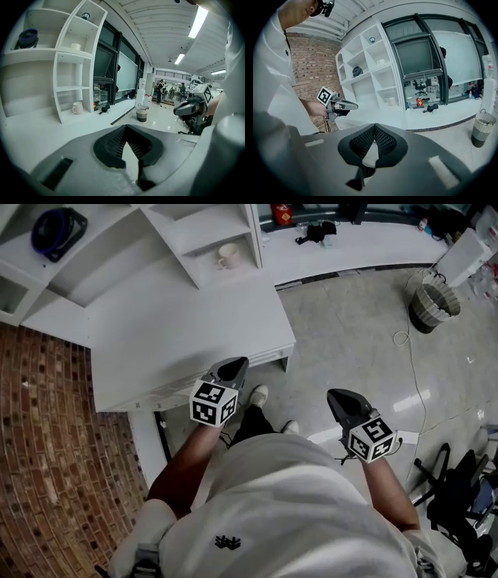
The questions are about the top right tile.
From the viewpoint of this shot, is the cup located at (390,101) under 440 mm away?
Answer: no
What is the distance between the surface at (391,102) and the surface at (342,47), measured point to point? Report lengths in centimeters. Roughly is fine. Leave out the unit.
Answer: 188
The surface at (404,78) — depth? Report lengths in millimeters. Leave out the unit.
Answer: 1038
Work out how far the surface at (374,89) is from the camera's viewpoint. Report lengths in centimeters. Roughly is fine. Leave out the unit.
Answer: 106
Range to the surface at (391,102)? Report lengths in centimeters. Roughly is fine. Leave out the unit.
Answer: 72
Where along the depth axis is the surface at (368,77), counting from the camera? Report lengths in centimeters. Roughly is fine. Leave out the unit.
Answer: 105
